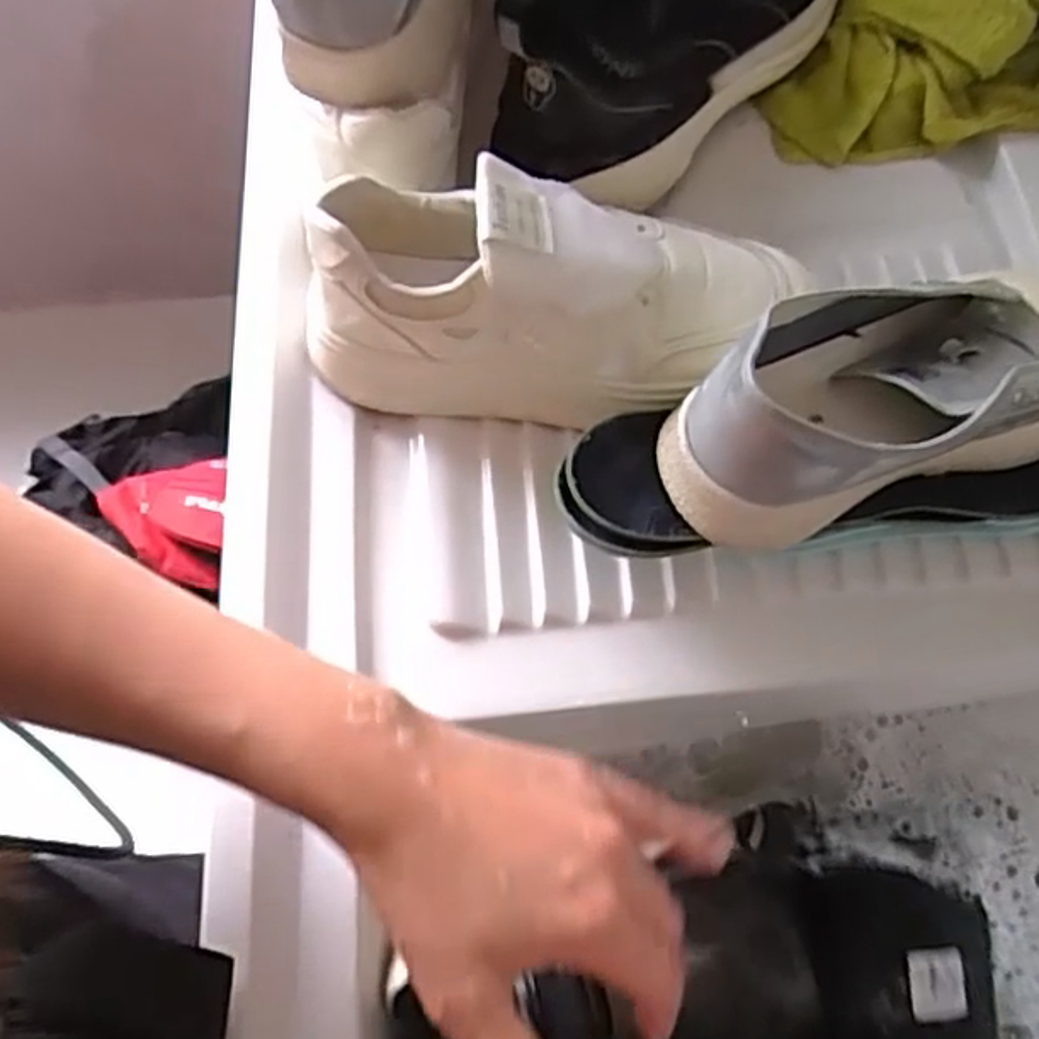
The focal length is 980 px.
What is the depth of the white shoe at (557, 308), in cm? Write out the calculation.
Edges: (307, 245), (806, 286)
Actual span across the view ≈ 24.6 cm
Span in pixels = √((806 - 307)² + (286 - 245)²) = 501 px
Depth = focal length × actual span / span in pixels = 980 × 24.6 / 501 = 48.1 cm
